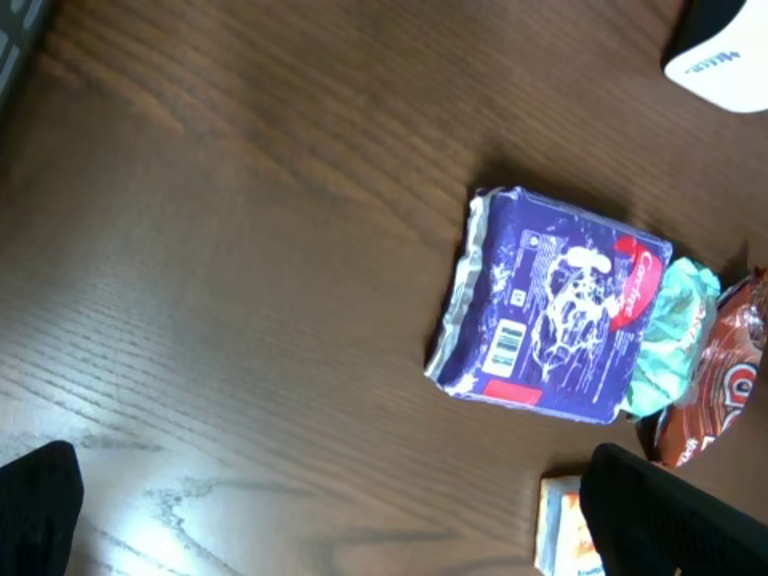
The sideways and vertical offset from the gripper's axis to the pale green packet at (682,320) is 24.0 cm to the right and 10.0 cm down.
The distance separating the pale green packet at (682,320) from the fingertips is 35.0 cm.
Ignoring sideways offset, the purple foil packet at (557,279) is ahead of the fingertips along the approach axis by 20.3 cm.
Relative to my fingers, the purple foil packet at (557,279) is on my right.
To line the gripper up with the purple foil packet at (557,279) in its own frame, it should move 13.3 cm to the right and 5.5 cm down.
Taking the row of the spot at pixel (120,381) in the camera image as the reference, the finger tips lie below it.
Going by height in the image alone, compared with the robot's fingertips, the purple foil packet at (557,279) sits higher.
